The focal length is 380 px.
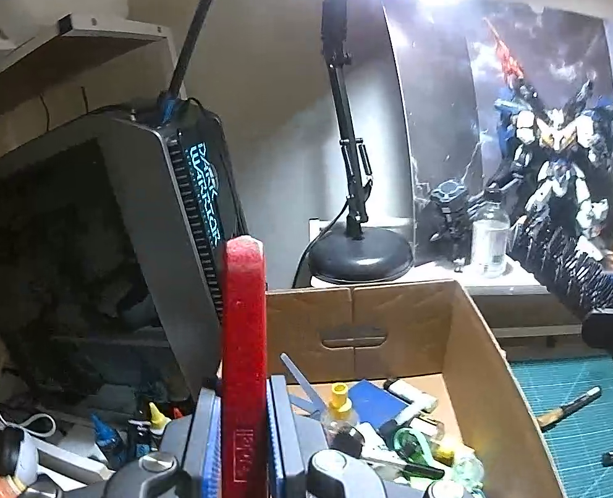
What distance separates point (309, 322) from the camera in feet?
1.605

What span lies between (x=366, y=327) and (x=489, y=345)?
0.180 metres

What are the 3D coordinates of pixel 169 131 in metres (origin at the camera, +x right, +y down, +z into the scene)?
(-0.147, -0.134, 0.389)

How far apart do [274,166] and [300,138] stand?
0.066 metres

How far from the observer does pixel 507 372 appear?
0.298 meters

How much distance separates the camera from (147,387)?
0.547m

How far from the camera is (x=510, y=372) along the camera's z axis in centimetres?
29.3

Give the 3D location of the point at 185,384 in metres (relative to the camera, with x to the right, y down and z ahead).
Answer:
(-0.173, 0.196, 0.511)

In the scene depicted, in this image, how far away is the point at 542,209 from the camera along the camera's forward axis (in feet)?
1.533

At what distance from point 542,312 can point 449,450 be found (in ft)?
1.069

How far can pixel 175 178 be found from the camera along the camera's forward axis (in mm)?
399

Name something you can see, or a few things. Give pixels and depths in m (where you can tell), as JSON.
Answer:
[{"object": "open cardboard box", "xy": [494, 372], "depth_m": 0.328}, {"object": "black PC case", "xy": [123, 260], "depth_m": 0.432}, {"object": "desk lamp", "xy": [361, 248], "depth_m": 0.531}, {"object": "brush", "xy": [568, 260]}, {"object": "glass bottle", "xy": [491, 235]}]

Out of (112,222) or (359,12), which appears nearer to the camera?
(112,222)

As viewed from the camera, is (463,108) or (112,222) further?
(463,108)

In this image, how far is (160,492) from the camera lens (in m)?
0.066

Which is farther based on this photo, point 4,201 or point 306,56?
point 306,56

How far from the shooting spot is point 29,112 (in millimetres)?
610

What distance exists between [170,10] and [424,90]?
15.90 inches
